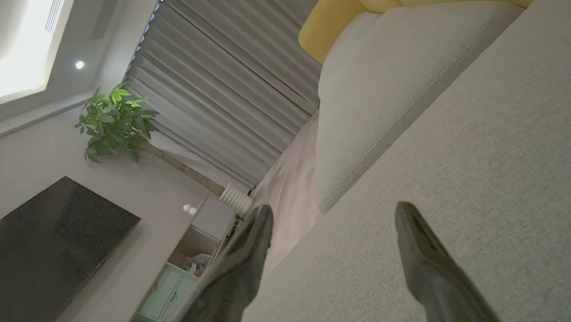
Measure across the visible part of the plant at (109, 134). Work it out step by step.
Actual span ≈ 80.0 cm
Edge pixels: (93, 161), (134, 96)
Apparent span = √((134 - 93)² + (161 - 96)²) = 77 px
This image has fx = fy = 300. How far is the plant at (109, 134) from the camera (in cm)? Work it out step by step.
Depth = focal length × actual span / apparent span = 300 × 80.0 / 77 = 311.7 cm
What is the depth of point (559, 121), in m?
0.21
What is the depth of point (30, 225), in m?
2.14
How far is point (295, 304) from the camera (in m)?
0.38
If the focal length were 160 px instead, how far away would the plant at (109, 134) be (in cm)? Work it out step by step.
Depth = focal length × actual span / apparent span = 160 × 80.0 / 77 = 166.2 cm
